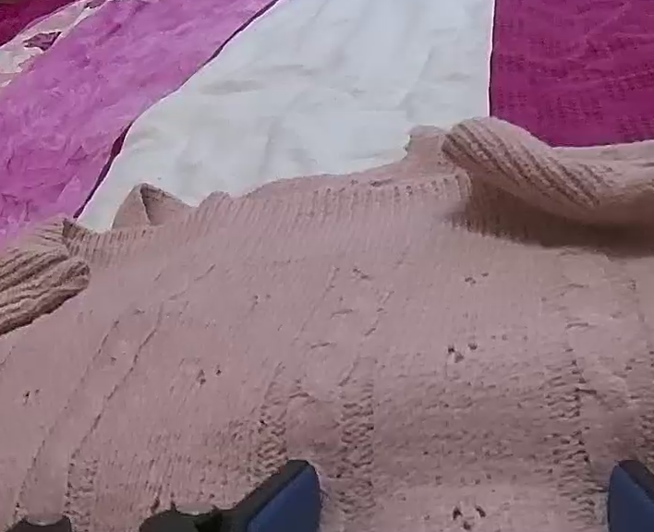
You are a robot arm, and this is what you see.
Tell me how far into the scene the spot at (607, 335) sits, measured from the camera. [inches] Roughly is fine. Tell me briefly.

Around 7in.

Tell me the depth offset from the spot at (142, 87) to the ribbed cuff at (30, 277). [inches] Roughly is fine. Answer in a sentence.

That's about -15in.

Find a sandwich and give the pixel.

I'd need a view that shows the sandwich, and this one doesn't.

